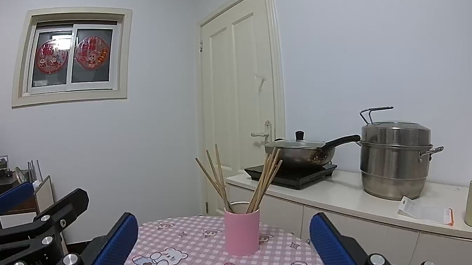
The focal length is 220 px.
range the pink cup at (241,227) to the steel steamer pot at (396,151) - 51 centimeters
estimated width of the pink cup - 8 centimeters
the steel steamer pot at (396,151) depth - 50 centimeters
